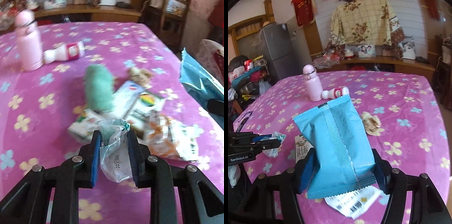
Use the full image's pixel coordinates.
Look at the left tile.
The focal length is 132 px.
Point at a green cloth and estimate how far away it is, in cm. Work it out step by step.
Location: (99, 88)
Endpoints: (84, 89), (113, 88)
Size in the image = √((113 − 84)² + (89 − 88)²) = 29 px
Real size ≈ 5.6 cm
Distance = focal length × real size ÷ size in the image = 132 × 5.6 ÷ 29 = 25.5 cm
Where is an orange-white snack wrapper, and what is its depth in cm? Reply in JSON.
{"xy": [168, 140], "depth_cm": 19.0}
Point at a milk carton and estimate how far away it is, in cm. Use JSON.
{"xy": [85, 124], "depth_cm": 19.7}
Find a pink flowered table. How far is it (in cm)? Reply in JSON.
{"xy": [5, 107], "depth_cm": 23.0}
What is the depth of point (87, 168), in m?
0.072
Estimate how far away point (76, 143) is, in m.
0.213
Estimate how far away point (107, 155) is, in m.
0.110
